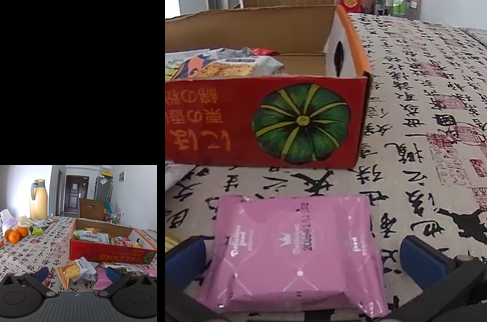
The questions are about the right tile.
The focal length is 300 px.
| camera range to the red cardboard box at x=192, y=129 (cm) | 18.4 |
| width (the pink snack packet at x=299, y=253) (cm) | 7.6 |
